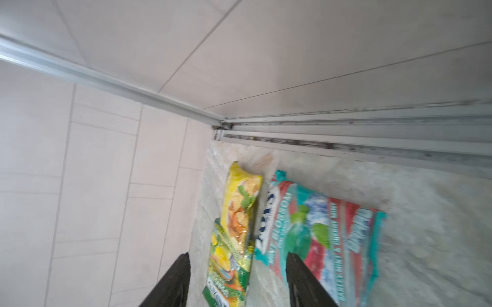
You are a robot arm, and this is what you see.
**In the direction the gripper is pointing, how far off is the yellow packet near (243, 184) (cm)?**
17.2 cm ahead.

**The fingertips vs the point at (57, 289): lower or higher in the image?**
In the image, the fingertips appear higher than the point at (57, 289).

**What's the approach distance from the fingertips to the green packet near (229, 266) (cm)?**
Approximately 14.4 cm.

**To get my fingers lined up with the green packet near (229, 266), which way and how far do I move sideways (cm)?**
About 1.1 cm to the left, I think.

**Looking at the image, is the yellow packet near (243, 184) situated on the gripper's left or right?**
Pretty sure it's right.

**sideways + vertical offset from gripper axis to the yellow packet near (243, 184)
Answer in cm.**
Shift 1.3 cm to the right and 6.3 cm down.

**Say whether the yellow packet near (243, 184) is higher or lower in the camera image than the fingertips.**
The yellow packet near (243, 184) is higher in the camera image.

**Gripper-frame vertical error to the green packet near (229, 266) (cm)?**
The up/down offset of the green packet near (229, 266) from the tool axis, in the gripper frame, is 21.3 cm down.

